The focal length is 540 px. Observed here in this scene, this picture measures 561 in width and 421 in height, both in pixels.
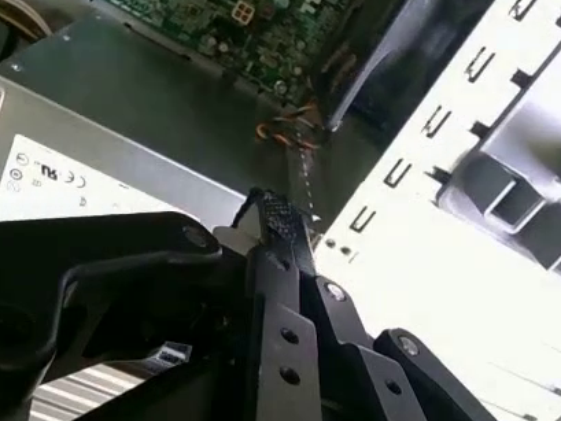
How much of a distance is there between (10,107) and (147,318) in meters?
0.14

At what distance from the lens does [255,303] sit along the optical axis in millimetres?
97

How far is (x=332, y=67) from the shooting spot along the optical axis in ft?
0.82

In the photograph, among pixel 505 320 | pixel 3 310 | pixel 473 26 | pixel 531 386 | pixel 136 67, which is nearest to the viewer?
pixel 3 310

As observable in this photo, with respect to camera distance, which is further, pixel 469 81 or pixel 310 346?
pixel 469 81

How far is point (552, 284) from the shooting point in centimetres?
44.2

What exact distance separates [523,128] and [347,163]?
0.645 ft

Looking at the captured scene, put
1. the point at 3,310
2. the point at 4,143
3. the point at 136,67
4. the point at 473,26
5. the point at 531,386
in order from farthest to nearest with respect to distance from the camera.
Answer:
the point at 531,386 → the point at 136,67 → the point at 4,143 → the point at 473,26 → the point at 3,310

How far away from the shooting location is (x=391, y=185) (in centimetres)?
20.3

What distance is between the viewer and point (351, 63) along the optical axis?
22.4cm

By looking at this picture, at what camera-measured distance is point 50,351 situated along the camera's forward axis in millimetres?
67

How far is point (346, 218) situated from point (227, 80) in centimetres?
17.3

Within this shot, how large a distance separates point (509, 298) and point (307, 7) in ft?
0.93

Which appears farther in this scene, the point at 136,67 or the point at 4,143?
the point at 136,67

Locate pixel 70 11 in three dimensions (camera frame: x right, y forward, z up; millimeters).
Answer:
(-127, 328, 120)

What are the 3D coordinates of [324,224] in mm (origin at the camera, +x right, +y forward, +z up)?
(17, 219, -6)

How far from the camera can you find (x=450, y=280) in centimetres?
43.5

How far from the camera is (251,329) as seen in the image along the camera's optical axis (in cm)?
8.9

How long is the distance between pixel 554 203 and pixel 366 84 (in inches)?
10.16

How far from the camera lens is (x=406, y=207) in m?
0.40

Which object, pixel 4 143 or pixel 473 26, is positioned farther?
pixel 4 143

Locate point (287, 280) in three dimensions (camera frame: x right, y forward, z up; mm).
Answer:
(1, 114, -15)
